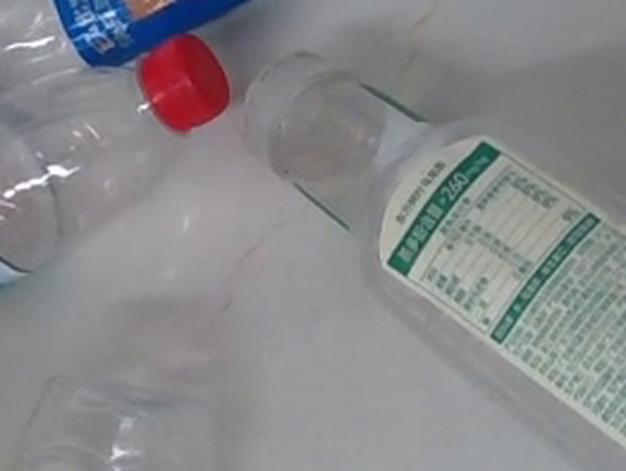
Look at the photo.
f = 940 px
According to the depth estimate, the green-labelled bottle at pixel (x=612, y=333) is 21.2 cm from the camera.
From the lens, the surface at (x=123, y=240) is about 36.9 cm away.
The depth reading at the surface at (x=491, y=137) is 24.7 cm.
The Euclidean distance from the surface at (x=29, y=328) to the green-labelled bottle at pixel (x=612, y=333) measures 24.8 cm.
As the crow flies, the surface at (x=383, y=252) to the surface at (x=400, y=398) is 6.9 cm.
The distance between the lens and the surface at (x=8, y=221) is 34.3 cm.
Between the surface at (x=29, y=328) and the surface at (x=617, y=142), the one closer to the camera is the surface at (x=617, y=142).
